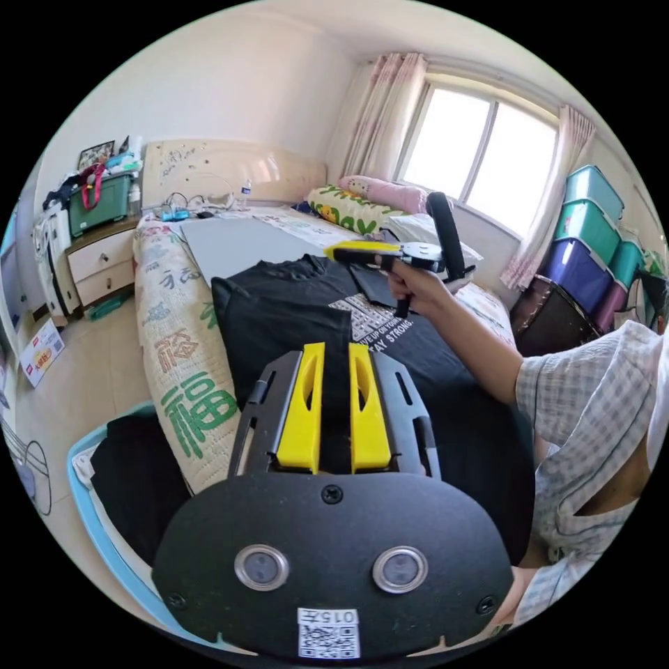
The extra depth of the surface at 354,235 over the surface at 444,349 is 723mm.
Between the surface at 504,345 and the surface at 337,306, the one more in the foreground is the surface at 504,345.
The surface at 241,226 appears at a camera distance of 701mm.
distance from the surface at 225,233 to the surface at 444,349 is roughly 792mm
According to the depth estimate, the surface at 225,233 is 594mm from the camera.
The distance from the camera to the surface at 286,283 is 376mm.
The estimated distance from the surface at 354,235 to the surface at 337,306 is 891mm.
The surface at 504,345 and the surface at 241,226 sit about 960mm from each other.
